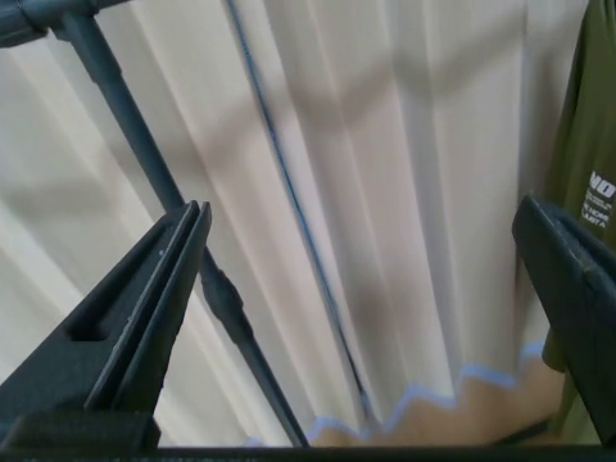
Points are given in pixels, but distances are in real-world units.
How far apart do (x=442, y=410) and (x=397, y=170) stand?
2.488ft

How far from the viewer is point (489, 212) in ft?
2.669

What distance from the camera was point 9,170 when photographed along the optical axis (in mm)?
607

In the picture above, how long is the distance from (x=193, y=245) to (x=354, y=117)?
22.31 inches

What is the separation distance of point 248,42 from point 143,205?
288 millimetres

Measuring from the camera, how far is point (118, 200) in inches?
27.11

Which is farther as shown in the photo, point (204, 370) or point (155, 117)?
point (204, 370)

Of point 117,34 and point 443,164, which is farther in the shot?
point 443,164

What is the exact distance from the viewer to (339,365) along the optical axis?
0.995 m

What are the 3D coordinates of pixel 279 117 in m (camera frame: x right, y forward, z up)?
(-0.041, 0.609, 0.163)

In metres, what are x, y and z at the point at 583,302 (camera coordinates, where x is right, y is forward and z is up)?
(0.081, 0.119, -0.021)

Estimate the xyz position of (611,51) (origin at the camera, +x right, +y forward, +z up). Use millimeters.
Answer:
(327, 435, 193)

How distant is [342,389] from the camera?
3.521 feet

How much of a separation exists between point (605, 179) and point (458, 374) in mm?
784

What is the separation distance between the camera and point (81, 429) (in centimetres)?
8.5

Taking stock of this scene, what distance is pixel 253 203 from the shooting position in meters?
0.734

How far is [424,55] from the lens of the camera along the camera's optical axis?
648 mm

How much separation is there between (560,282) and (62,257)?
2.424 feet

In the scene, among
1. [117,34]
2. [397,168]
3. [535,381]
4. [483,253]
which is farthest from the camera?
[535,381]

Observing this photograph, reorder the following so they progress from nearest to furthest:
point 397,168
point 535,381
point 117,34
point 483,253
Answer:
point 117,34 → point 397,168 → point 483,253 → point 535,381

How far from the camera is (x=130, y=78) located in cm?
58.8

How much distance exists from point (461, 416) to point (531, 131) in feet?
2.558

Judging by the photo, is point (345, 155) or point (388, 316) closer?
point (345, 155)
